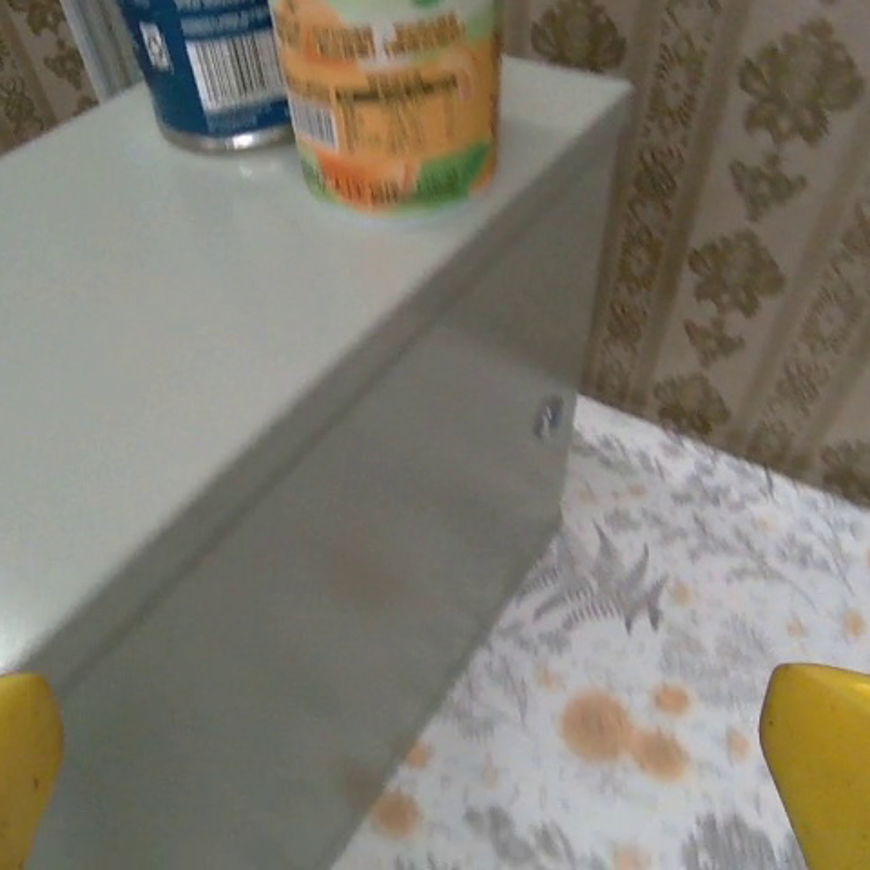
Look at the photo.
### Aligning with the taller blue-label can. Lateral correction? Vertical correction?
It needs 7.1cm left and 8.9cm up.

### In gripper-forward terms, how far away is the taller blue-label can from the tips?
Looks like 22.3cm.

